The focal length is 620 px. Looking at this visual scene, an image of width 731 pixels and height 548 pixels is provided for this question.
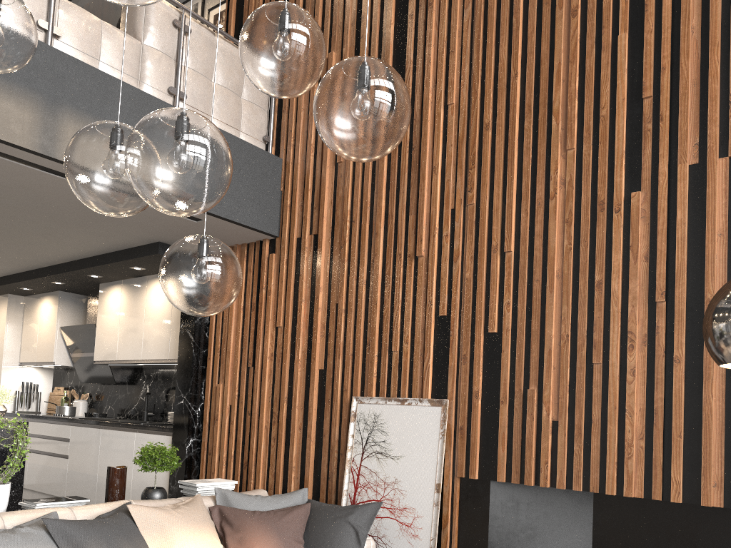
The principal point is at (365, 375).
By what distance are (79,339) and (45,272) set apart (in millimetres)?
835

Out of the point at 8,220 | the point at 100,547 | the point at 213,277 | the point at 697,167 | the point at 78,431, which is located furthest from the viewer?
the point at 78,431

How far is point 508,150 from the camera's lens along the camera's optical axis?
357cm

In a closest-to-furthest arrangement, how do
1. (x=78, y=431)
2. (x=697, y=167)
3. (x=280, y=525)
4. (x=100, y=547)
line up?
1. (x=100, y=547)
2. (x=697, y=167)
3. (x=280, y=525)
4. (x=78, y=431)

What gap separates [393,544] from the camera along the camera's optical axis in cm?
375

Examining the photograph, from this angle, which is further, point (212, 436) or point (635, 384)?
point (212, 436)

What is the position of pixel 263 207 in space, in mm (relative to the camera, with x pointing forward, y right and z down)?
(4606, -750, -1237)

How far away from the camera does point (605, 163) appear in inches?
127

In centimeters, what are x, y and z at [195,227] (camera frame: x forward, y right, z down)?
(459, -124, -109)

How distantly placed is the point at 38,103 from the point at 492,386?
9.52 ft

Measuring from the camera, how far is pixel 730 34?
2.93 metres

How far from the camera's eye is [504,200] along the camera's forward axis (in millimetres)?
3599

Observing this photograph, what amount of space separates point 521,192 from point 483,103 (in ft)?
2.13

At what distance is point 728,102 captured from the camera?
9.59 ft

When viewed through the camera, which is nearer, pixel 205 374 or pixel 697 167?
pixel 697 167

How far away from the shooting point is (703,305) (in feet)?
9.58

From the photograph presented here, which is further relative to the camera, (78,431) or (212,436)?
(78,431)

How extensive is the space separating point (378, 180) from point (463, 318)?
1170 millimetres

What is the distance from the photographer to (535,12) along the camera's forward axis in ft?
11.7

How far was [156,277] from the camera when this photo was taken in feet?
19.1

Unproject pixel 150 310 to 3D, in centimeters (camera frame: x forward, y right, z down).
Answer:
(584, -200, -61)

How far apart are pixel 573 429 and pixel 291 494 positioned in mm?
1717

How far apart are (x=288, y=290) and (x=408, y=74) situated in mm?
1667
